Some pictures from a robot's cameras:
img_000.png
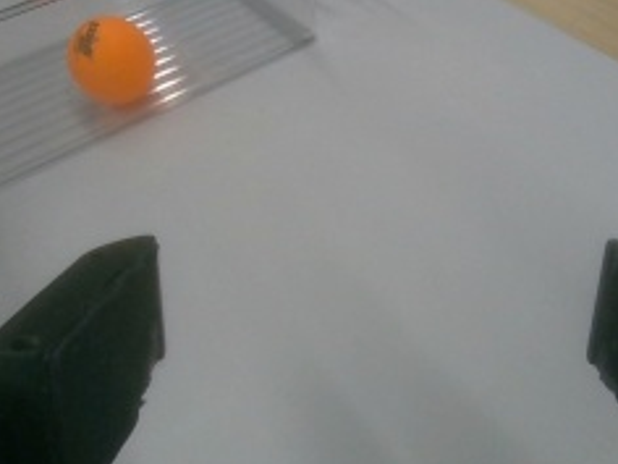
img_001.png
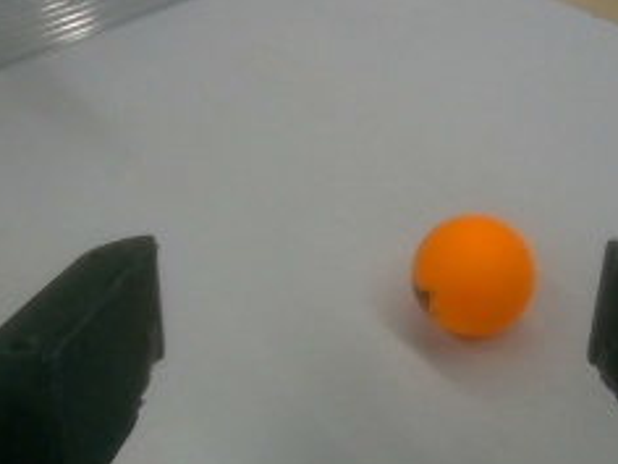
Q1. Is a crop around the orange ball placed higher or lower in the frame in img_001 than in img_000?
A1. Lower.

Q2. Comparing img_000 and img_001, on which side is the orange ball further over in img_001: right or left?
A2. Right.

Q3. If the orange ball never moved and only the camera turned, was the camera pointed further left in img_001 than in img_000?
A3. Yes.

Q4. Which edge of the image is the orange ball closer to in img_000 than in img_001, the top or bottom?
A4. Top.

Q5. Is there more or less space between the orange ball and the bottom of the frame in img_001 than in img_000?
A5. Less.

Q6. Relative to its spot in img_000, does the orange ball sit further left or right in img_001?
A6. Right.

